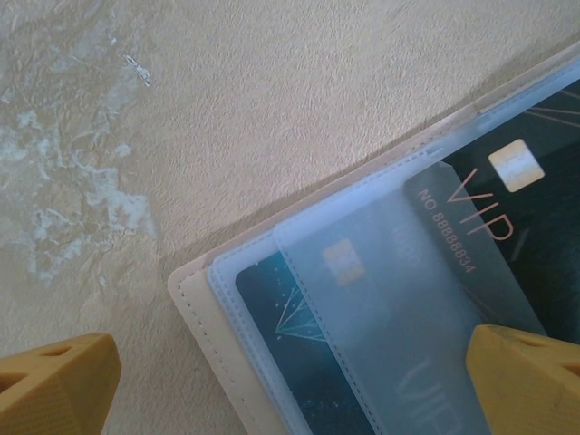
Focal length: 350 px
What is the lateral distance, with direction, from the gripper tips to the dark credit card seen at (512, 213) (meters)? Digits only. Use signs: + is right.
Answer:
0.056
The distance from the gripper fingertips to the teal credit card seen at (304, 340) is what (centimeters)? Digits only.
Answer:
0.4
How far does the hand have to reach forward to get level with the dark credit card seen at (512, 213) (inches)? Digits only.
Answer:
0.4
